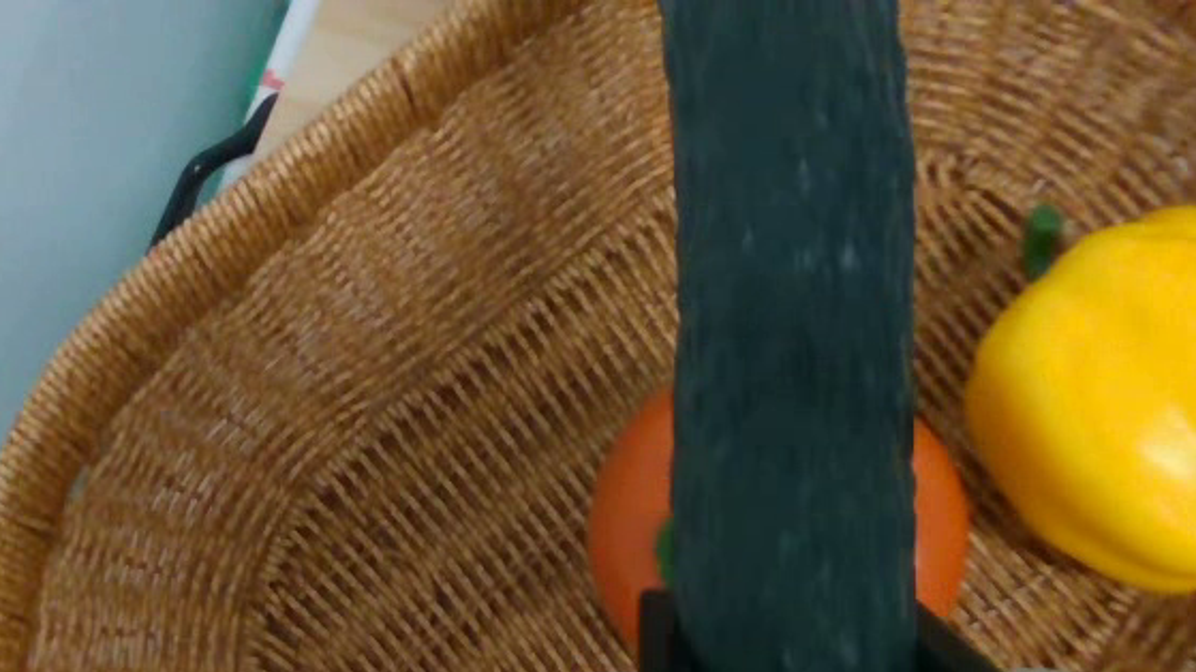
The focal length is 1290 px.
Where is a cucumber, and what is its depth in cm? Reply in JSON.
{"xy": [792, 480], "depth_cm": 15.9}
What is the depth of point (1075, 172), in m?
0.343
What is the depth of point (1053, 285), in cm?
29.0
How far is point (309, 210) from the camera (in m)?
0.325
